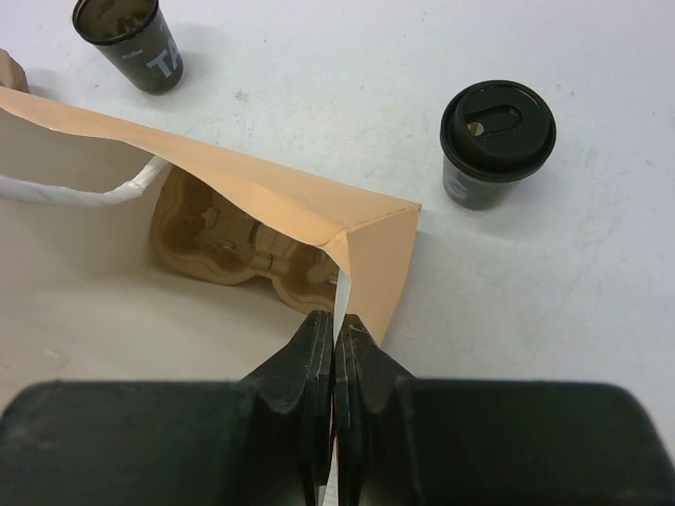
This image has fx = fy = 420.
Input: Given that the brown paper bag at (x=155, y=260) won't move, must the black lid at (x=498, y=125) go left or right to reach it?
Output: left
Input: To put the brown paper bag at (x=155, y=260) at the black lid, which way in the frame must it move? Answer with up or down.
Output: up
Input: Is the black lid narrow enough to fit in the gripper, which opens to 0.2 meters?
Output: yes
